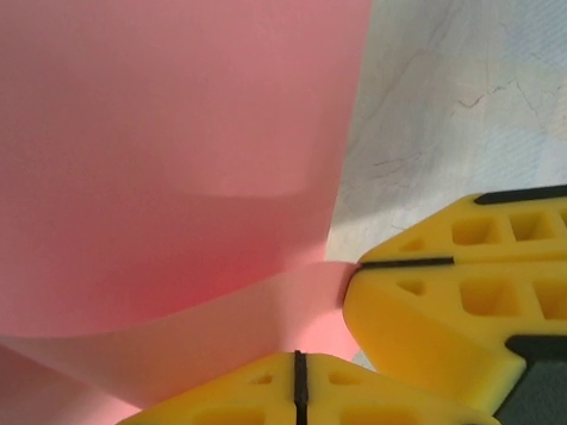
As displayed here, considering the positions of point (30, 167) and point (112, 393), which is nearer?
point (30, 167)

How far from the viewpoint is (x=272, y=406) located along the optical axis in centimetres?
7.0

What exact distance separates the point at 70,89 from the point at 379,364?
0.080 metres

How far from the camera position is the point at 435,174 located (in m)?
0.178

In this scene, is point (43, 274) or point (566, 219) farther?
point (566, 219)

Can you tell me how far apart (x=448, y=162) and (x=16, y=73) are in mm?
160

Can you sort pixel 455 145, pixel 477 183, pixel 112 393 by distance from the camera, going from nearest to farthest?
pixel 112 393
pixel 455 145
pixel 477 183

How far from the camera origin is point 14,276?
0.070 metres

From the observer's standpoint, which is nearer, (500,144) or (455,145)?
(455,145)

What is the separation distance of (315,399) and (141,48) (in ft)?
0.199

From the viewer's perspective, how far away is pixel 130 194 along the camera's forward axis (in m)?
0.080

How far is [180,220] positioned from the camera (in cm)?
9.0

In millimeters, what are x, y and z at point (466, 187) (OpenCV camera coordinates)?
(84, -11, 211)

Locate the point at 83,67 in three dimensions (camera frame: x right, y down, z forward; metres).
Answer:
(-0.029, -0.021, 0.067)

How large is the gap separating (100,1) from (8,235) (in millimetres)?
36

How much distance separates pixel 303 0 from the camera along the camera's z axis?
0.313 ft

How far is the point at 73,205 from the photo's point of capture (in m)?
0.073

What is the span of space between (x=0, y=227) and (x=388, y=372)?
0.078 metres

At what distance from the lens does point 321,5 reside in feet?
0.328

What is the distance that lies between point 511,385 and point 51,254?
0.078 m

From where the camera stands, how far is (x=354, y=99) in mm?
121

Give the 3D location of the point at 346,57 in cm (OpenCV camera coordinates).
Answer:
(1.5, -3.8, 11.3)

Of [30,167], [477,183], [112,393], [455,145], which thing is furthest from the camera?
[477,183]
